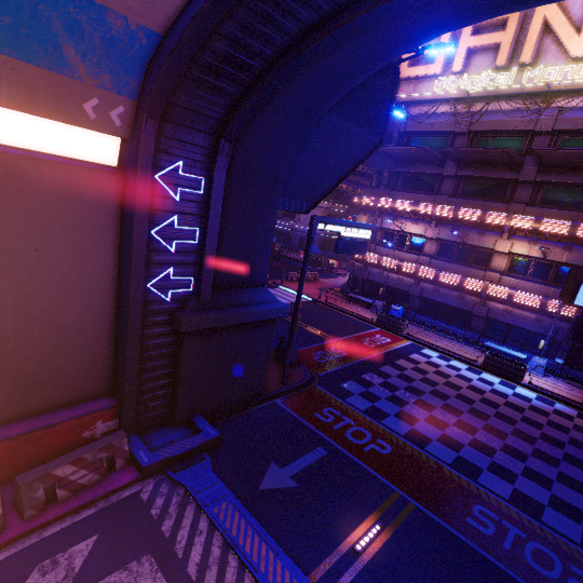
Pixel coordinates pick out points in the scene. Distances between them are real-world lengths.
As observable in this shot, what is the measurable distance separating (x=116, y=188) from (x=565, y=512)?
1628 centimetres

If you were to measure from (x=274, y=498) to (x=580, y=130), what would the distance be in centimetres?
2638

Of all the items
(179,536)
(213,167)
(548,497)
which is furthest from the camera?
(548,497)

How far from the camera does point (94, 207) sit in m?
8.35

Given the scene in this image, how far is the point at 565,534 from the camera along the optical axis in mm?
10033

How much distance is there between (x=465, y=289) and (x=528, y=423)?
11.8 m

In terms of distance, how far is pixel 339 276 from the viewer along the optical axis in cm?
4358

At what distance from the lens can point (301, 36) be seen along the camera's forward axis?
283 inches

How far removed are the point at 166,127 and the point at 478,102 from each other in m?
24.6

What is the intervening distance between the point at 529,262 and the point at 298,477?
2229 centimetres

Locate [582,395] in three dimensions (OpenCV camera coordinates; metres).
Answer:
(16.66, 6.02, 20.16)

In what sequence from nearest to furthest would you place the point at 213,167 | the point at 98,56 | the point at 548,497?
the point at 98,56
the point at 213,167
the point at 548,497

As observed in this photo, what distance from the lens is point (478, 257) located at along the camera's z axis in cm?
2602

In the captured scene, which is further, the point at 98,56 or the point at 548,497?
the point at 548,497

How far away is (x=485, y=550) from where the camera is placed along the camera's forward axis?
900 centimetres

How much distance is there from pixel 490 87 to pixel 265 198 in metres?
20.5

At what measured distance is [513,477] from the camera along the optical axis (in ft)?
39.7

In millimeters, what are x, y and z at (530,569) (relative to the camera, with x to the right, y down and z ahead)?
(6027, 7037, 8703)

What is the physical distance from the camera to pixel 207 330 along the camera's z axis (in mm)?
10807

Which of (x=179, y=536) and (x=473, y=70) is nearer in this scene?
(x=179, y=536)

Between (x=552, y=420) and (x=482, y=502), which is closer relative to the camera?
(x=482, y=502)

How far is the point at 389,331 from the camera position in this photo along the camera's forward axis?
84.8 ft

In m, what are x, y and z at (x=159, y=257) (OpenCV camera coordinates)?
(-3.62, -0.91, 9.35)
